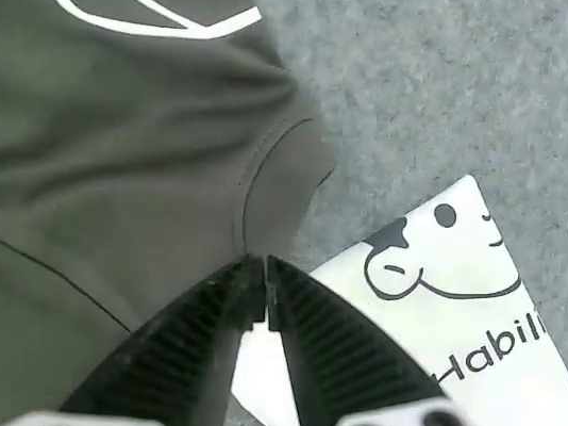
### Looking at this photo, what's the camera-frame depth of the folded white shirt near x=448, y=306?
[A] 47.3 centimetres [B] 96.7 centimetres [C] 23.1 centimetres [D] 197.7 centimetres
C

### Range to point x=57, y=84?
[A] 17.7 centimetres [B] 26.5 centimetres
A

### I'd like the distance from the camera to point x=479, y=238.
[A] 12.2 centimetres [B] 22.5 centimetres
B

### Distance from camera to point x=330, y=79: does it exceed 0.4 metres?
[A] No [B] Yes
A

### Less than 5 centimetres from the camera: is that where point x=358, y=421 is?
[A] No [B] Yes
A

